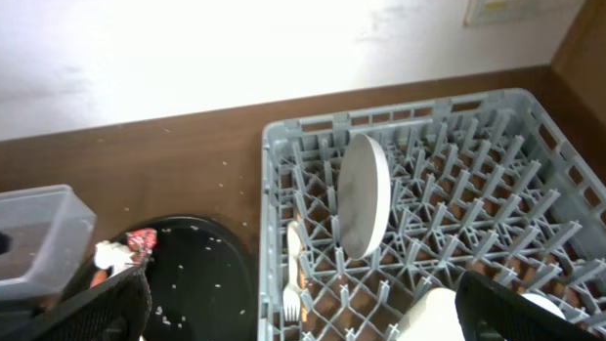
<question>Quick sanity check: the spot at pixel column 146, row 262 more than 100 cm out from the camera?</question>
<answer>no</answer>
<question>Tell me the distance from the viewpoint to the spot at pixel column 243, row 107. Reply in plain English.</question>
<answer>Close to 81.4 cm.</answer>
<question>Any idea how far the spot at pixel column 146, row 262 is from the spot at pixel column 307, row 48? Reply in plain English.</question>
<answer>Around 54.5 cm.</answer>
